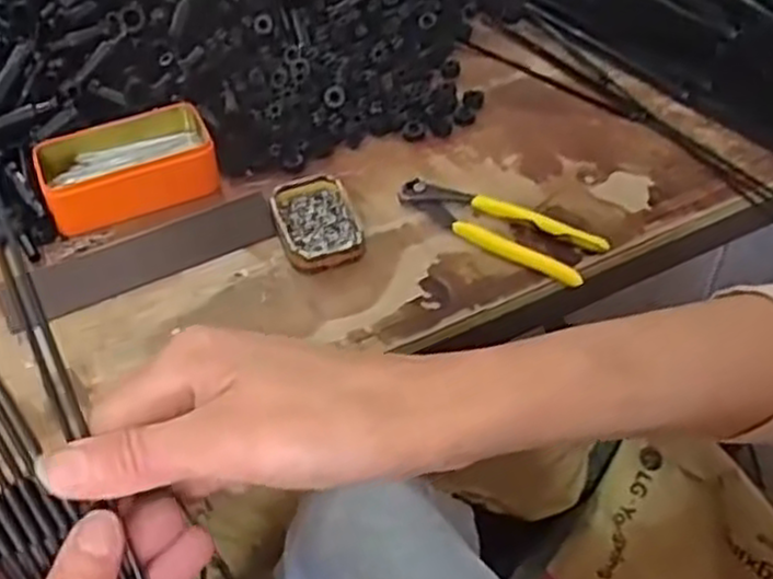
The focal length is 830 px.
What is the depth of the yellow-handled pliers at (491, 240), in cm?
65.0
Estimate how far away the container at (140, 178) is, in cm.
70.8
